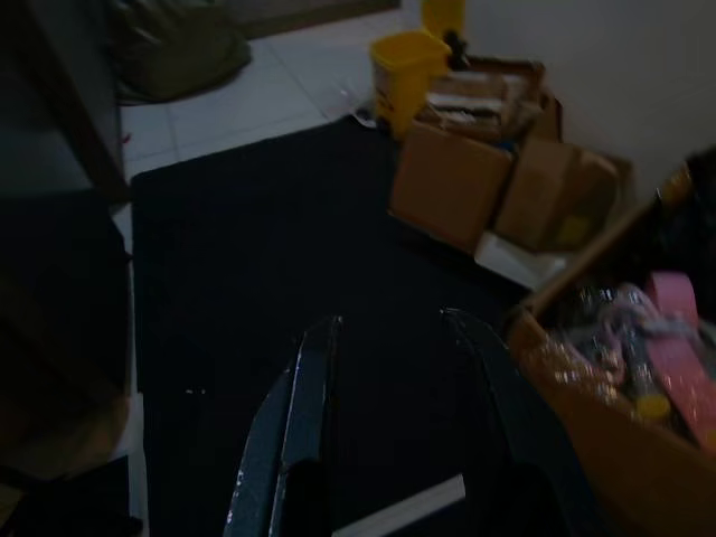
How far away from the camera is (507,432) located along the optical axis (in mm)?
70

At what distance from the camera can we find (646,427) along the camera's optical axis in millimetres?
493

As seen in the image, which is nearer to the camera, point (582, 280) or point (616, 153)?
point (582, 280)

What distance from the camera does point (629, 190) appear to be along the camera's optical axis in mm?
926

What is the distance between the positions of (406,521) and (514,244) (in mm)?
565

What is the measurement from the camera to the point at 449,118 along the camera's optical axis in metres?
0.960

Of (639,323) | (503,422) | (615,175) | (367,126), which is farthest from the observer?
(367,126)

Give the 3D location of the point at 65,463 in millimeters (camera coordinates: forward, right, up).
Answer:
(855, -551, -379)

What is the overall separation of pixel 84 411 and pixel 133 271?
0.404 m

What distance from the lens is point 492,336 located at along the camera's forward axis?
9.5 centimetres

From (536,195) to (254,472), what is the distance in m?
0.904

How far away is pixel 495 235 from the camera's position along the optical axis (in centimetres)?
98.2

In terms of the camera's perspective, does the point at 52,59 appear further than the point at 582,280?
Yes

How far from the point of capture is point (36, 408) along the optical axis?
0.820m

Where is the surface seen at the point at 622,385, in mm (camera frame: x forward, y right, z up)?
(531, 311, -144)

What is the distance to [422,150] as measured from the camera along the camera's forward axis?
1018mm

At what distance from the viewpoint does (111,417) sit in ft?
2.965

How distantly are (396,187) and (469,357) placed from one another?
103.2cm

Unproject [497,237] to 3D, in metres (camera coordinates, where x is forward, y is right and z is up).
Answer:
(0.977, 0.301, 0.055)

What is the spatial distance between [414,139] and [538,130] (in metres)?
0.262

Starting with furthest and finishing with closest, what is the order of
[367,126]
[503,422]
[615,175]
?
[367,126] → [615,175] → [503,422]

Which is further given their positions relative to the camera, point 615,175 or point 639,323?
point 615,175

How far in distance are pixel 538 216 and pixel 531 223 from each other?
21 mm
